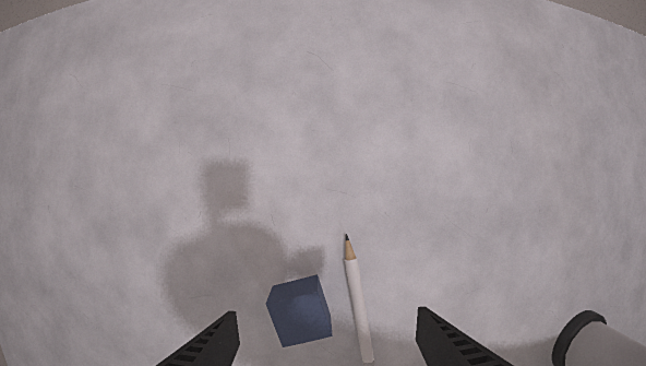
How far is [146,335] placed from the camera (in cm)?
29.2

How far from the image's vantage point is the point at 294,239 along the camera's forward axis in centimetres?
28.9

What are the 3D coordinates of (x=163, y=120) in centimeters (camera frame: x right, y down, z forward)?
(-15.4, -5.8, 28.2)

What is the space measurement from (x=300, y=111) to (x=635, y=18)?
6.706ft

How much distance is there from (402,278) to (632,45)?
1.533ft

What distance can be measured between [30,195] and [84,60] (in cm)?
17.7

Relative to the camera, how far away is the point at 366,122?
28.5 centimetres

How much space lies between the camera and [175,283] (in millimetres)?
289

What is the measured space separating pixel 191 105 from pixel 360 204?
182mm

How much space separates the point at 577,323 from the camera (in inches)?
11.20

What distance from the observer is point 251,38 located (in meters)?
0.280

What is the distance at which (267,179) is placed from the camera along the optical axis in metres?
0.286

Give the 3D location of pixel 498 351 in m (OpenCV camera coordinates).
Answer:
(0.197, 0.194, 0.298)

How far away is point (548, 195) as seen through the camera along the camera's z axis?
0.291 metres
